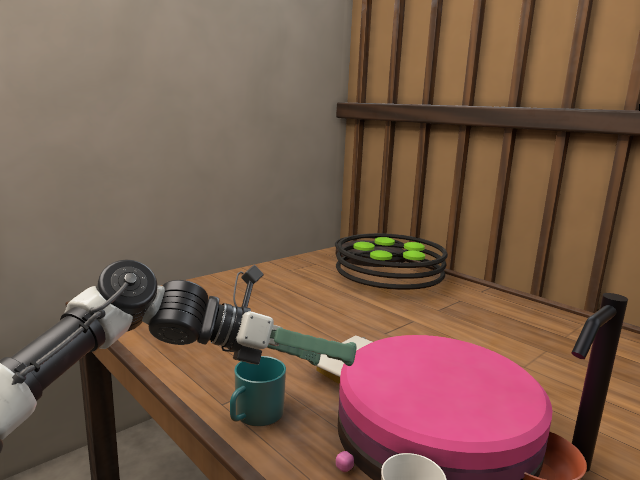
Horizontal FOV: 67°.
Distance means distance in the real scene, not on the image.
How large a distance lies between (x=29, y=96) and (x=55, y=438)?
4.281 feet

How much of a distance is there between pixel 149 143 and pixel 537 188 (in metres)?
1.55

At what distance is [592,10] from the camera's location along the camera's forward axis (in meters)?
1.69

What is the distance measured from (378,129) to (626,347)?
153.9cm

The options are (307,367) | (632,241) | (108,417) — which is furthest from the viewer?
(632,241)

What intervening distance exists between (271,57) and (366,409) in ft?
5.97

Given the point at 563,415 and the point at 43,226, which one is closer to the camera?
the point at 563,415

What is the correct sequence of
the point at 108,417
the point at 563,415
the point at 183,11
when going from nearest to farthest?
the point at 563,415 < the point at 108,417 < the point at 183,11

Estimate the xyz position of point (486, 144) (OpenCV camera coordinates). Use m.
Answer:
(0.710, -0.407, 2.055)

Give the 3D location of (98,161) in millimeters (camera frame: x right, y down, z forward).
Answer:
(-824, -292, 1792)

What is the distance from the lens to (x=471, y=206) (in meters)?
2.15

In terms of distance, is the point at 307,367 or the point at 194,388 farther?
the point at 307,367

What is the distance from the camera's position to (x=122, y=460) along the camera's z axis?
1.93m

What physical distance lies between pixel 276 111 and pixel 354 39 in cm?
61.1

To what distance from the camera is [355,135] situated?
253.8 centimetres

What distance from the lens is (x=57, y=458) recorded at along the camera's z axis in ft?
6.32

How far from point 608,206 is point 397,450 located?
139.0 centimetres

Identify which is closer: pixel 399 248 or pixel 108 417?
pixel 108 417

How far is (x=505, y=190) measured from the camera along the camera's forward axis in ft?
6.55

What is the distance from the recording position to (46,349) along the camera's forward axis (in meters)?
0.56

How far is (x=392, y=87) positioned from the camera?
7.606 ft

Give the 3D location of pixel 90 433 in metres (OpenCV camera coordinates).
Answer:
(-0.711, 0.599, 1.491)

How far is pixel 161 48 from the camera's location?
73.18 inches
